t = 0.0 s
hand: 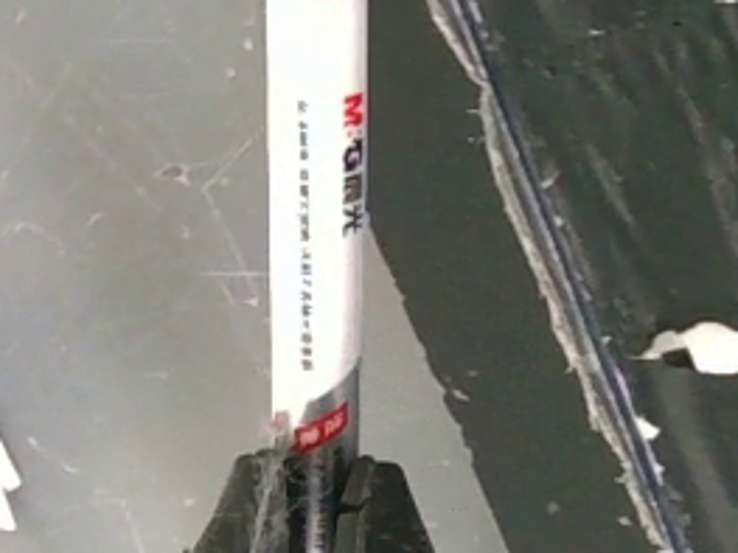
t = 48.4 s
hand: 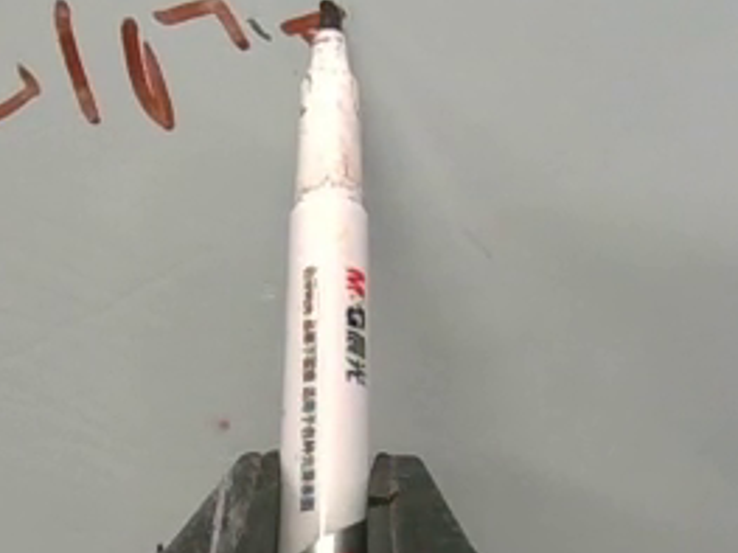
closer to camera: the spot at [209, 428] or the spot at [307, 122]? The spot at [307, 122].
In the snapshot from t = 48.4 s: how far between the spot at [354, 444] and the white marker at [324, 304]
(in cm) Roughly 1.8cm.
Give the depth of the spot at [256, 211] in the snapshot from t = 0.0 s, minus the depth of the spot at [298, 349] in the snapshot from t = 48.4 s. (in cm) 21.0cm.
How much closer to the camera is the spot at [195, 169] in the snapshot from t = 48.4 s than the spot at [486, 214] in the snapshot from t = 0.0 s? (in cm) 9.8cm.
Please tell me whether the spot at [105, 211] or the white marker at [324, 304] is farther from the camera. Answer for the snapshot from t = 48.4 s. The spot at [105, 211].
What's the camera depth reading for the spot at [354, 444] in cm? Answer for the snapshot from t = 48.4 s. Roughly 13.1cm.
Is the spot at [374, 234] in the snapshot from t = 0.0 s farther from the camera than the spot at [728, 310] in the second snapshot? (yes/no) Yes.
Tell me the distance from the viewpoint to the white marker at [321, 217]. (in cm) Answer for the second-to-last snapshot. Roughly 12.6cm.
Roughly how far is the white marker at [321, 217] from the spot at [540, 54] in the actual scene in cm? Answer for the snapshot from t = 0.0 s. Roughly 14.5cm.
